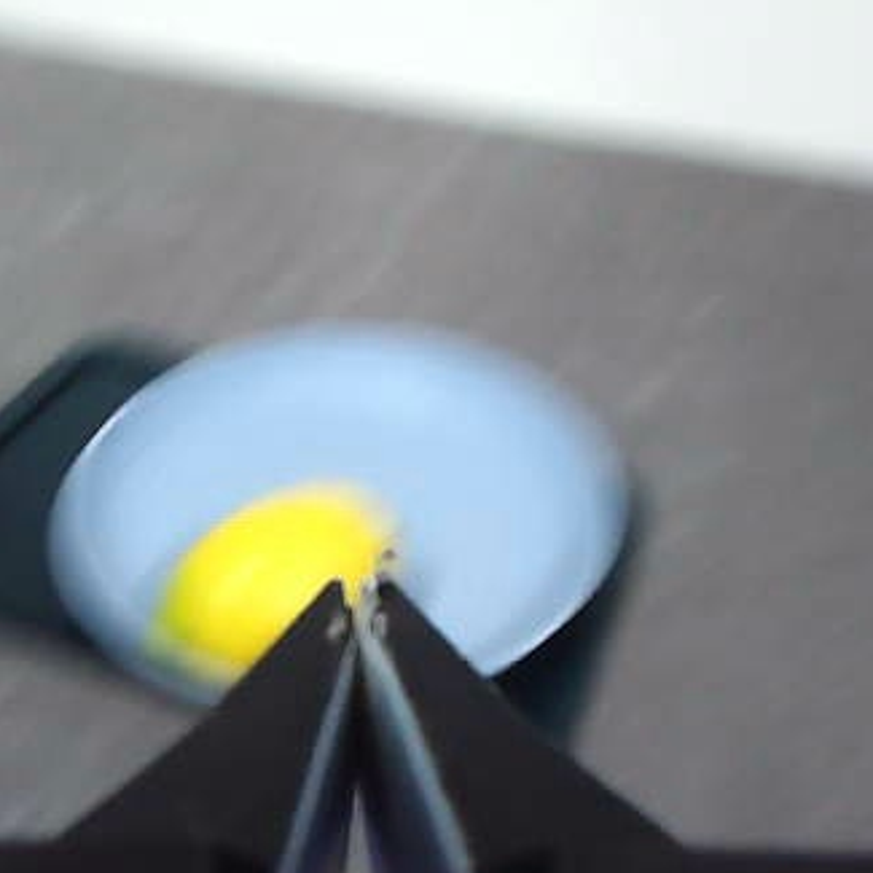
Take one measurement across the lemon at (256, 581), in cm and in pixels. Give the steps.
True size ≈ 8.2 cm
Edges: (160, 649), (369, 503)
Apparent size = √((369 − 160)² + (649 − 503)²) = 255 px
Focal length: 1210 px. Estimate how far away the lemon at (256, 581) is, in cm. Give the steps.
Depth = focal length × true size ÷ apparent size = 1210 × 8.2 ÷ 255 = 38.9 cm
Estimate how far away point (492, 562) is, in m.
0.448
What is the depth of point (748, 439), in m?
0.534
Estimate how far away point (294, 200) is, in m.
0.711
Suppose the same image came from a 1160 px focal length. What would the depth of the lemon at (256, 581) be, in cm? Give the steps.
Depth = focal length × true size ÷ apparent size = 1160 × 8.2 ÷ 255 = 37.3 cm
